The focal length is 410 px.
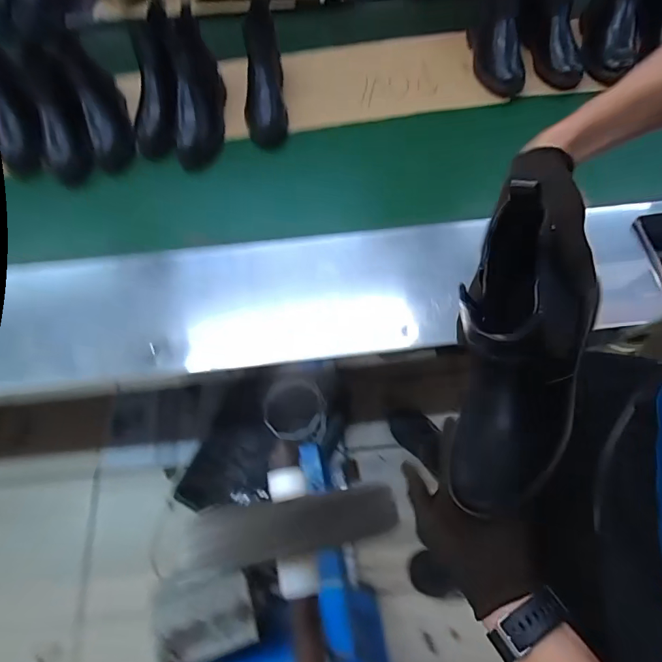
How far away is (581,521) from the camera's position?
0.436m

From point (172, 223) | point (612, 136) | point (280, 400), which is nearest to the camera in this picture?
point (612, 136)

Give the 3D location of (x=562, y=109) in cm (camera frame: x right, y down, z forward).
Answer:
(47.7, -45.7, 85.4)

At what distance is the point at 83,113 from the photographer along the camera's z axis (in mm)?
798

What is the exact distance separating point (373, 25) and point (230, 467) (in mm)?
1191

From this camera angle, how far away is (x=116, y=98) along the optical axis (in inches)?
34.64

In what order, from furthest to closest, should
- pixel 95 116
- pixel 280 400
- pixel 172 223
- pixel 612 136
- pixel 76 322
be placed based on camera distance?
pixel 280 400, pixel 172 223, pixel 95 116, pixel 76 322, pixel 612 136

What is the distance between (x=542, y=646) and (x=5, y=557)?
146.8 centimetres

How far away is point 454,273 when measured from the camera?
0.678 metres

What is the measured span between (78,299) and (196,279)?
0.192 m

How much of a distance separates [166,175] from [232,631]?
3.188 feet

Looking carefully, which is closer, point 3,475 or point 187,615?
point 187,615

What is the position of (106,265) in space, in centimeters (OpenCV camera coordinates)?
(-39.2, -11.5, 72.4)

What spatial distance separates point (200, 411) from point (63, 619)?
0.666 metres

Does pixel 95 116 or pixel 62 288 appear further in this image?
pixel 95 116

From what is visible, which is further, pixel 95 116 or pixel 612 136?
pixel 95 116

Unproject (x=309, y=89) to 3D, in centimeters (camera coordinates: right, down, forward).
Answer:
(-5.5, -61.0, 104.4)

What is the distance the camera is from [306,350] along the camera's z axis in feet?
2.397

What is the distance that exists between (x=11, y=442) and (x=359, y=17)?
1651 mm

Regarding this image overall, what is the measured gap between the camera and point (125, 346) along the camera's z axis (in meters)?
0.700

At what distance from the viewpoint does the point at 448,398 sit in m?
1.355

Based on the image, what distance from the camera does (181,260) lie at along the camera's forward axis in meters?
0.745

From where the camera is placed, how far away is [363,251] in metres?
0.735
